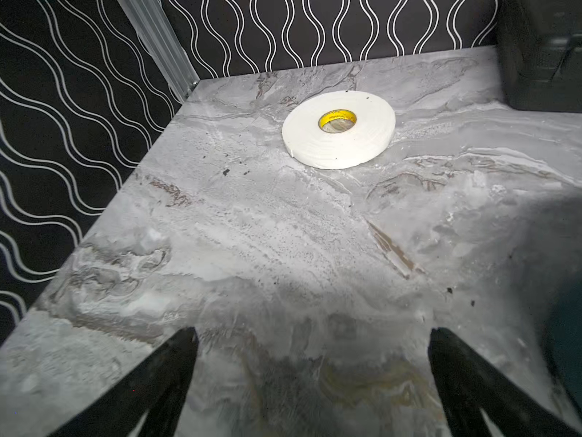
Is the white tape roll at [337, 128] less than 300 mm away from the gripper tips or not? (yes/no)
Yes
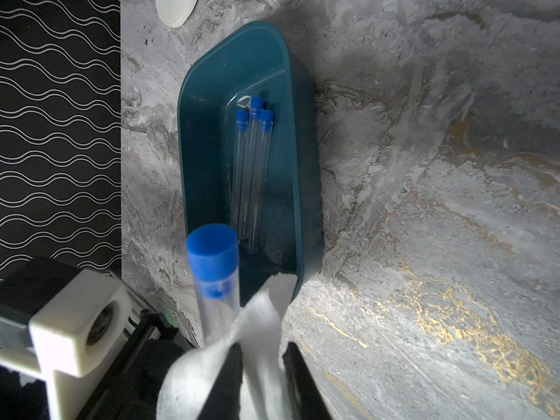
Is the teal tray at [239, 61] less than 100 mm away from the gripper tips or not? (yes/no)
No
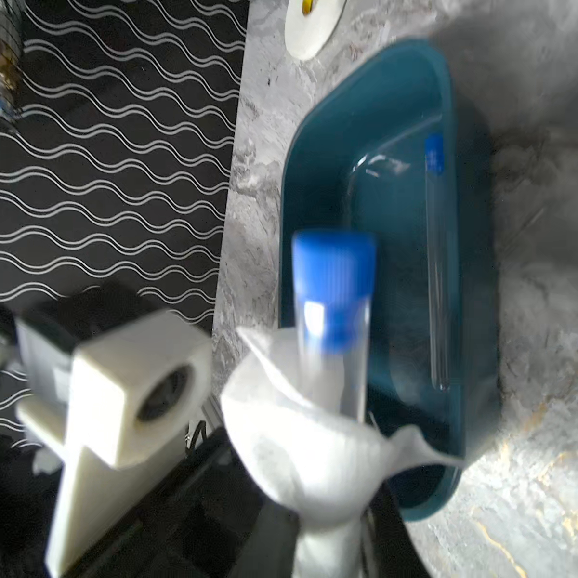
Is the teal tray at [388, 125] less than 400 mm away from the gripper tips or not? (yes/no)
Yes
